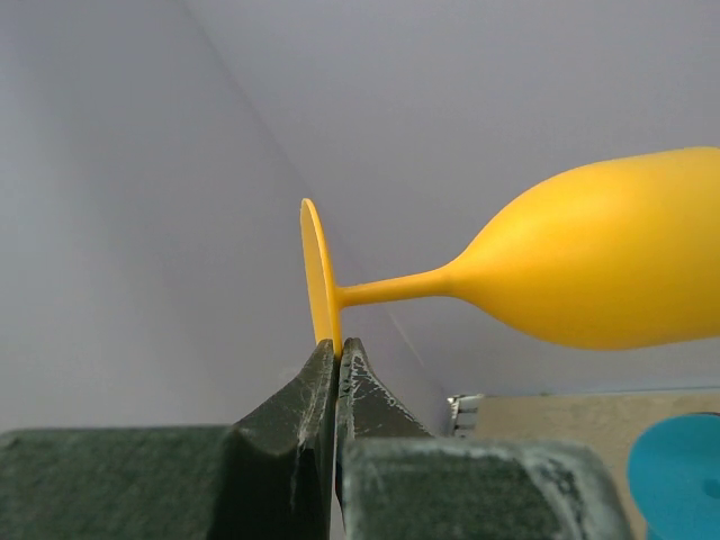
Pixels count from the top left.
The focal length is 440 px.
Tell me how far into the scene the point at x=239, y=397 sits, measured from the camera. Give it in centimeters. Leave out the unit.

40.1

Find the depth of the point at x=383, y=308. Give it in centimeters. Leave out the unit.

65.5

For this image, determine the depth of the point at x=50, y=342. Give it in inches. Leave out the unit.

11.2

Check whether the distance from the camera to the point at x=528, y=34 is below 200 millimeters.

No.

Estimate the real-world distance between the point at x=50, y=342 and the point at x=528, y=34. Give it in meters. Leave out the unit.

0.440

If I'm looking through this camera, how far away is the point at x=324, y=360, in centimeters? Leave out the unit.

11.9

